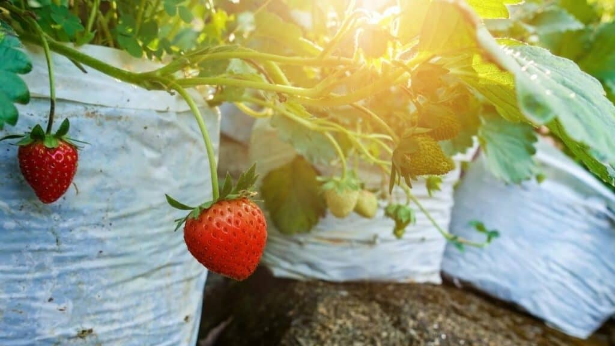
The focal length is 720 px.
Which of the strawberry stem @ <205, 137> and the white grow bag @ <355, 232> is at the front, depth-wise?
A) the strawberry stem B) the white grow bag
A)
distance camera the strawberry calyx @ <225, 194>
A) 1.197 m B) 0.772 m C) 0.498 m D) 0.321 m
D)
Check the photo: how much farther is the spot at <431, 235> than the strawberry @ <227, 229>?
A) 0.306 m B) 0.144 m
A)
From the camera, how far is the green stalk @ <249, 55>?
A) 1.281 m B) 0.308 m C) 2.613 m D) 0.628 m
B)
